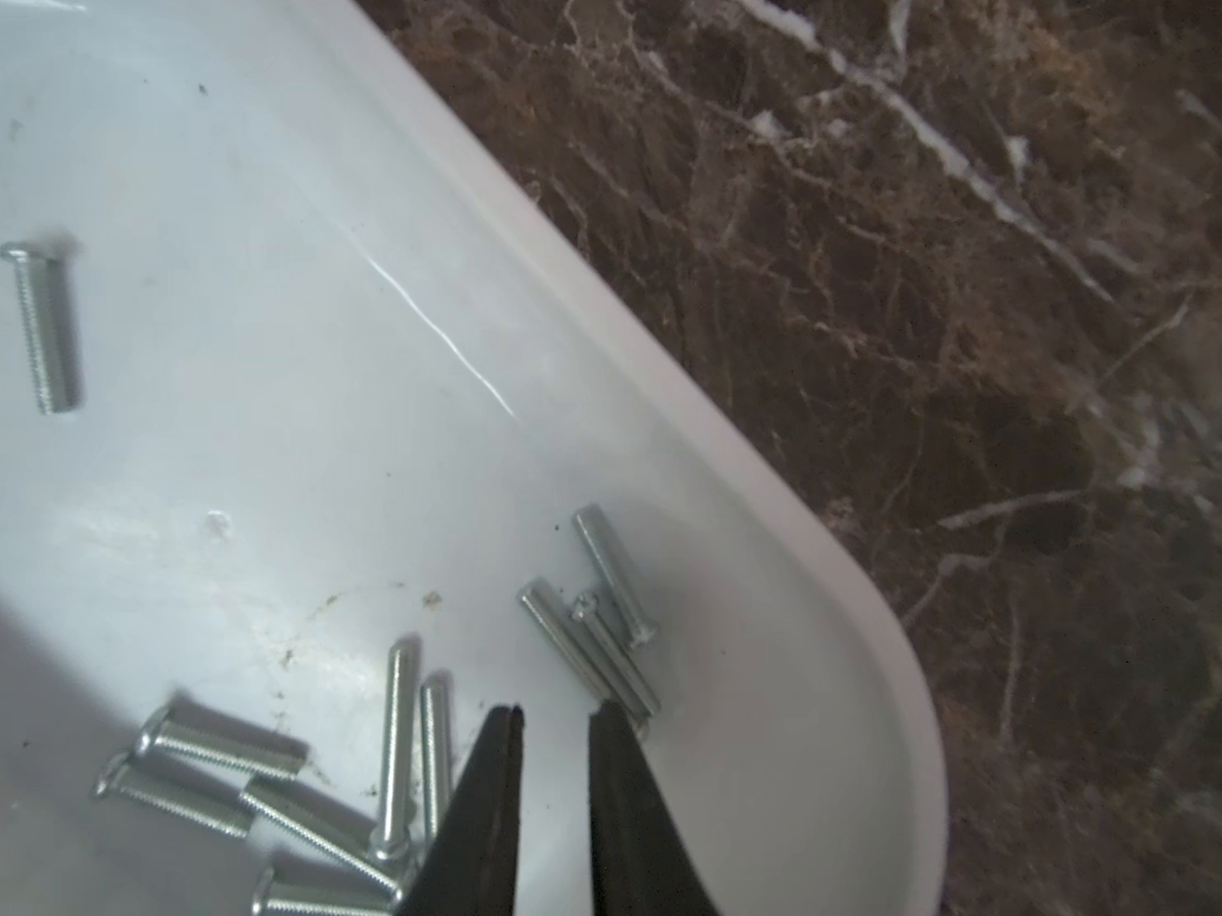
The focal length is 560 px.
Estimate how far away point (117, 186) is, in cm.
12.2
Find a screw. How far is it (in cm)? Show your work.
Position in the image: (227, 818)
Opposite edges: (100, 772), (251, 814)
Size in pixels = sqrt((251 - 100)^2 + (814 - 772)^2) = 157 px
Actual size: about 3.3 cm
Depth = focal length * actual size / size in pixels = 560 * 3.3 / 157 = 11.8 cm
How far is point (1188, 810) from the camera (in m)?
0.158
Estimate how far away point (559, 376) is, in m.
0.134
